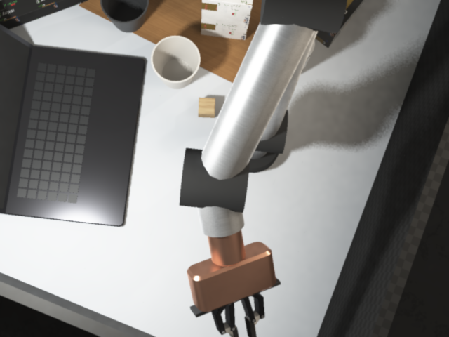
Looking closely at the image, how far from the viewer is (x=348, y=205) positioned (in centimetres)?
130.0

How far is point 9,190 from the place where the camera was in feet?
4.148

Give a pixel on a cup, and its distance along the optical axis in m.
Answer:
(125, 13), 1.341 m

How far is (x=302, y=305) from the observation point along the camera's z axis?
4.147 ft

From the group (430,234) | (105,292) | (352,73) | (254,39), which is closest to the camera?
(254,39)

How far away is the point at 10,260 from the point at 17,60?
376mm

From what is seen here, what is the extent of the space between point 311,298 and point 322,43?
0.501 meters

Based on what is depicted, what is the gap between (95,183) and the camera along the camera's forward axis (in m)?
1.274

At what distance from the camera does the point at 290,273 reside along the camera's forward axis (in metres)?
1.273

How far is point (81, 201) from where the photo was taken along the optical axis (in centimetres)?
126.7

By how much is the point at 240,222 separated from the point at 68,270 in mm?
487

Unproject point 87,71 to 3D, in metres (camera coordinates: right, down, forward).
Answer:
(-0.266, -0.188, 1.309)

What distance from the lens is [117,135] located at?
1292 mm

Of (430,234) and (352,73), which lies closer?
(352,73)

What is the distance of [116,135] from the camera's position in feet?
4.236

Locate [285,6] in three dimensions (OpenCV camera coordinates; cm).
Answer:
(6.4, -16.9, 70.5)

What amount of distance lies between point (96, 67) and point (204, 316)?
1.705 ft

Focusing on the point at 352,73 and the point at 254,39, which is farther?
the point at 352,73
